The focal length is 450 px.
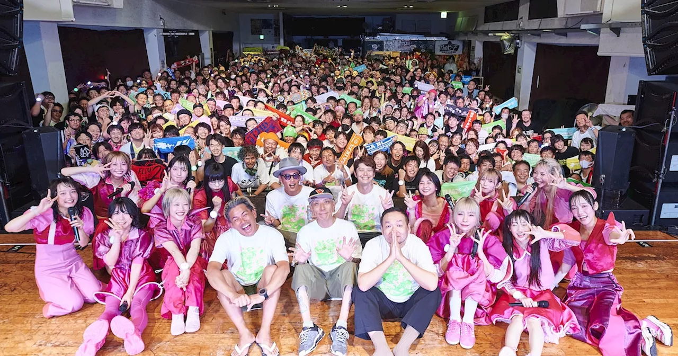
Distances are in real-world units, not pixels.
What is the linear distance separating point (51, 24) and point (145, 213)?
20.1 feet

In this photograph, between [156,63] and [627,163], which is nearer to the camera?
[627,163]

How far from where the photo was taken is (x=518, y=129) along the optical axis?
6.27 metres

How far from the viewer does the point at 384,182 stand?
4840 mm

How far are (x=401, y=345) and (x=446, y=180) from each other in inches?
89.5

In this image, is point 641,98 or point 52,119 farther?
point 52,119

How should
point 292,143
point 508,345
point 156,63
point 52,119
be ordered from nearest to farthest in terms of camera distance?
point 508,345, point 292,143, point 52,119, point 156,63

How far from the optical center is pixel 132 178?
4.25 m

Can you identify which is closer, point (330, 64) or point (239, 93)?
point (239, 93)

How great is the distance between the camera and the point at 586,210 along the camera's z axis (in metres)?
3.21

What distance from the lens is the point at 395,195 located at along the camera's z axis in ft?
15.7

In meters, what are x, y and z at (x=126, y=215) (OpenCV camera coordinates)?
(-1.51, 0.27, 3.21)

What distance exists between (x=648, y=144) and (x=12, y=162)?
6.67 meters

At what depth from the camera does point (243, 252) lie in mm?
3238

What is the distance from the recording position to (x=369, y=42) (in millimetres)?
17359

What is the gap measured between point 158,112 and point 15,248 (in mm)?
3117

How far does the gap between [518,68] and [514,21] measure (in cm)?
133

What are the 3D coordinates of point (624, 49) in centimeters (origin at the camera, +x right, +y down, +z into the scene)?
(458, -206, 723)

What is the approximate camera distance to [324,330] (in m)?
3.23

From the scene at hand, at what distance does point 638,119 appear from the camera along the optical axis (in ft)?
16.0

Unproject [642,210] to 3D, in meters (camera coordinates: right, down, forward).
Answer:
(3.22, 0.35, 4.78)

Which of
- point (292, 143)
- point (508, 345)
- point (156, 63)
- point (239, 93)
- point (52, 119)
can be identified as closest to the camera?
point (508, 345)

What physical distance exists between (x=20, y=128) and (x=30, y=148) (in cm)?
25
